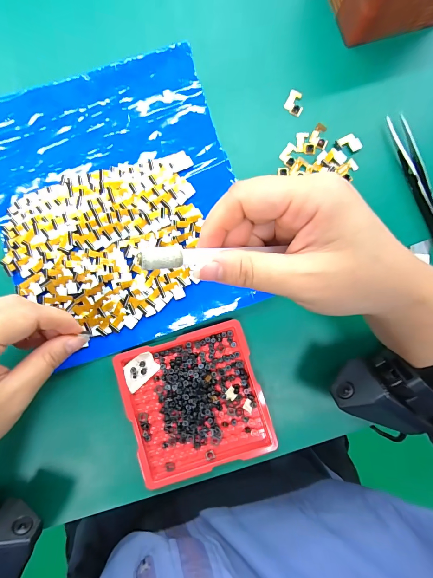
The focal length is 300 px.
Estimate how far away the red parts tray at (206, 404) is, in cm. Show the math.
Endpoints: (170, 340), (210, 471)
Actual span ≈ 10.4 cm
Span in pixels = √((210 − 170)² + (471 − 340)²) = 137 px
Distance = focal length × actual span ÷ span in pixels = 300 × 10.4 ÷ 137 = 22.8 cm
